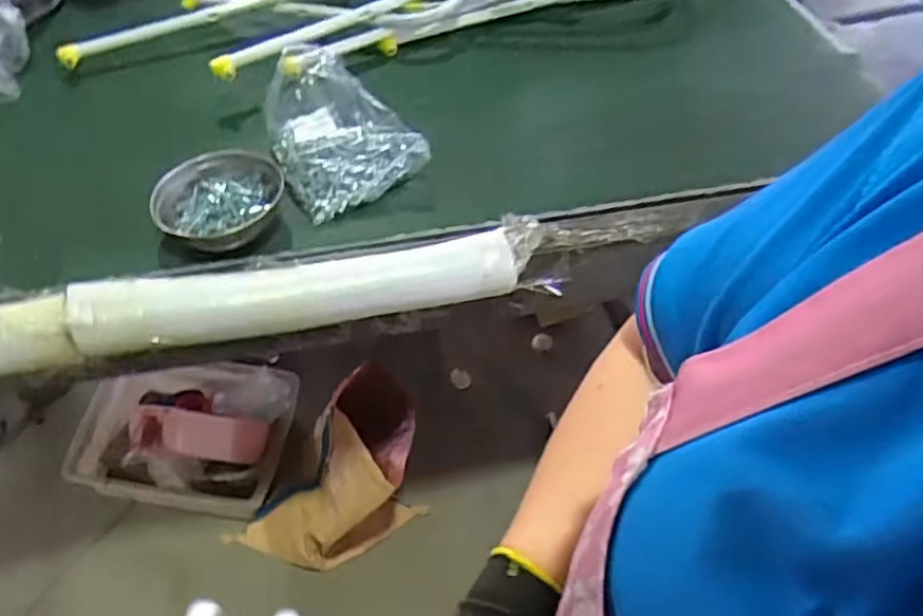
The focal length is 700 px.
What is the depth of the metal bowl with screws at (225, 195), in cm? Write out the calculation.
Edge pixels: (149, 201), (281, 201)
Real size ≈ 15.2 cm
Apparent size = 281 - 149 = 132 px
Depth = focal length * real size / apparent size = 700 * 15.2 / 132 = 80.6 cm
